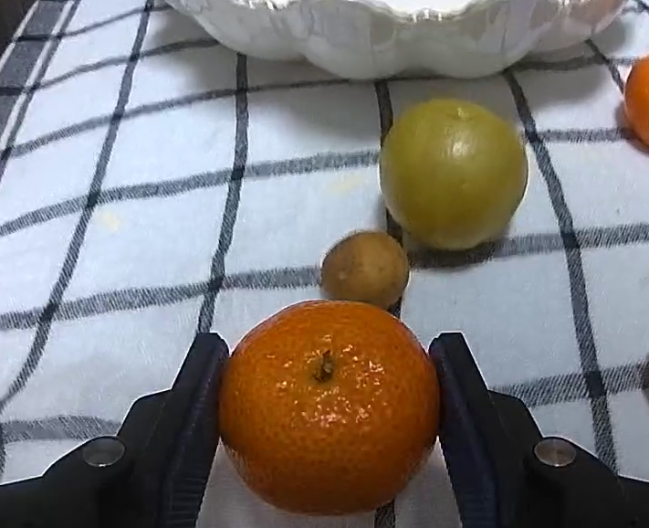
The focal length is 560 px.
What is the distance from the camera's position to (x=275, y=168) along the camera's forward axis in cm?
21.7

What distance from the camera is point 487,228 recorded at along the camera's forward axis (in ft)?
0.543

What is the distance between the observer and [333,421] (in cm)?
9.2

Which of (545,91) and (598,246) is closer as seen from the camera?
(598,246)

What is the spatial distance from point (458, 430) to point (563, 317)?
9.1 cm

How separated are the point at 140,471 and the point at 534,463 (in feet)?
0.186

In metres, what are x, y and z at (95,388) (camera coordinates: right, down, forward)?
(-0.071, 0.040, 0.163)

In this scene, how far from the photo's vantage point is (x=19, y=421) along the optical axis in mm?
154

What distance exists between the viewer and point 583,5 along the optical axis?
7.13 inches

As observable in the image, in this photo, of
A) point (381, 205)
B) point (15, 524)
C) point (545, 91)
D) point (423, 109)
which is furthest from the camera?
point (545, 91)

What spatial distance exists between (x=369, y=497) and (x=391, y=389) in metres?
0.021

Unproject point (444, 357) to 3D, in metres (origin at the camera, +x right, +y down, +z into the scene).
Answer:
(0.023, 0.018, 0.105)

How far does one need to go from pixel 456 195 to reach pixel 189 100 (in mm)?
145

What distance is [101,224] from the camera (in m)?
0.206

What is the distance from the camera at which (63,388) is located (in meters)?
0.163

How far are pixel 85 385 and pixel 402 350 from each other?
11.0 centimetres

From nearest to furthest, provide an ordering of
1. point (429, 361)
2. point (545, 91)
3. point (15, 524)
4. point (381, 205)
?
1. point (15, 524)
2. point (429, 361)
3. point (381, 205)
4. point (545, 91)

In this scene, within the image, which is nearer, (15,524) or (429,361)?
(15,524)

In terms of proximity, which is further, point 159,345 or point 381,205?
point 381,205

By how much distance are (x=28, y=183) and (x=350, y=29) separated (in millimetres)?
154

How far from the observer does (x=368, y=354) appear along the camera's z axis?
0.101 metres

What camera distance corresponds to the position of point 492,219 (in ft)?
0.536

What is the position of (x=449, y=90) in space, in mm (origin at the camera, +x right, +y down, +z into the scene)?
(56, -76, 235)
